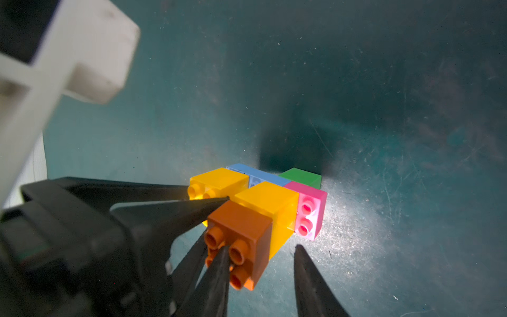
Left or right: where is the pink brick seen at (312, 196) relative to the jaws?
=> My answer: right.
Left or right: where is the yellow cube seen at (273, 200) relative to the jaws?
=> My answer: right.
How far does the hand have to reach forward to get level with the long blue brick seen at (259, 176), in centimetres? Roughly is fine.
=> Around 7 centimetres forward.
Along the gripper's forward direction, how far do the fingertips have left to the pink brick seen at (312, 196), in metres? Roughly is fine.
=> 0.04 metres from the fingertips.
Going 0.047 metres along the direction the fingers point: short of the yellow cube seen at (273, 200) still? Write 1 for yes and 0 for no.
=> 0
